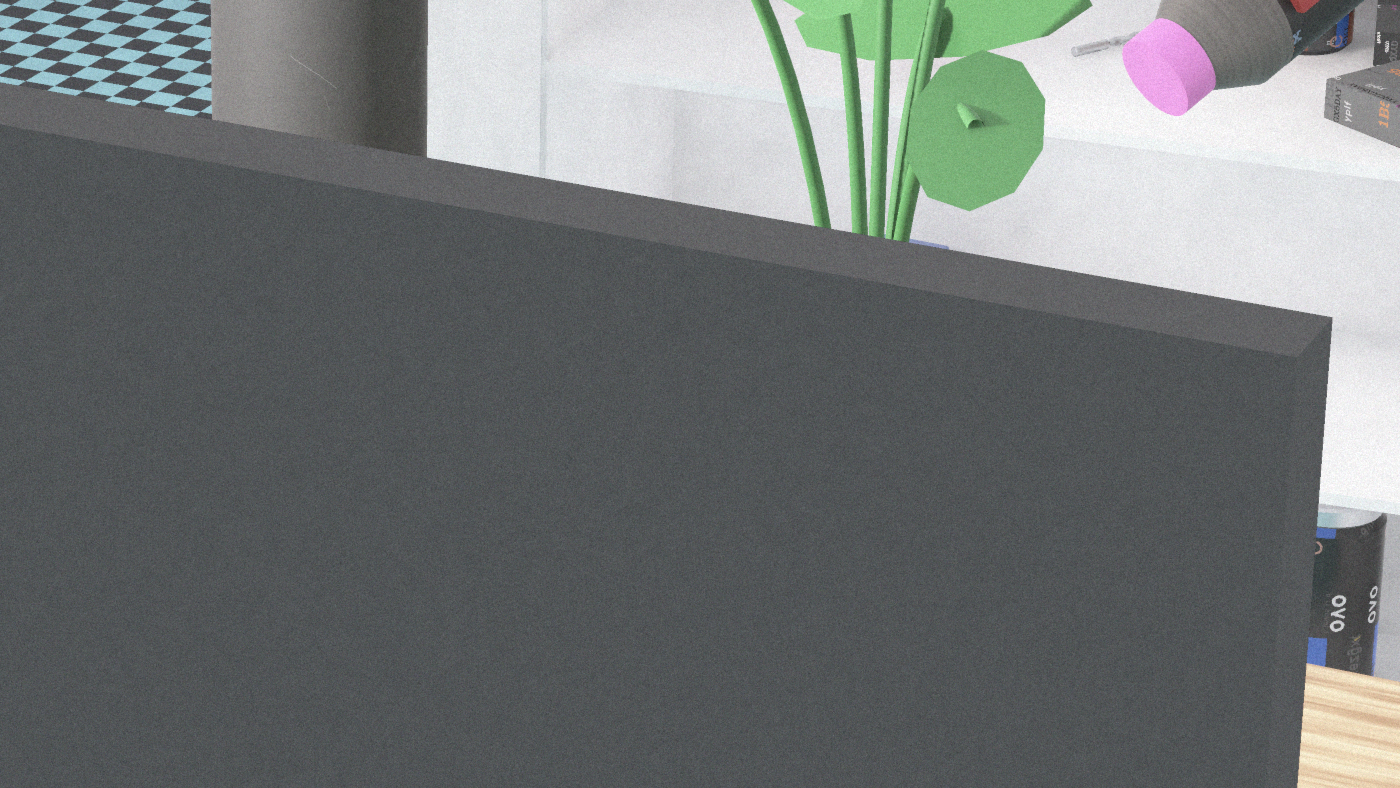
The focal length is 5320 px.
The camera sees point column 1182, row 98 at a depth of 1.74 metres.
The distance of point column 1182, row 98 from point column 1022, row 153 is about 0.56 metres.
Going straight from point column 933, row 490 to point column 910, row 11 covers 0.46 metres.
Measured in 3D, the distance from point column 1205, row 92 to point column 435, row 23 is 1.61 metres.
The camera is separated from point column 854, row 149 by 1.31 metres.
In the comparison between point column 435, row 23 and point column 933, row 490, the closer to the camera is point column 933, row 490.
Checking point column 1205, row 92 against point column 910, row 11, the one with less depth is point column 910, row 11.
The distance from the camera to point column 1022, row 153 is 1.19 metres.
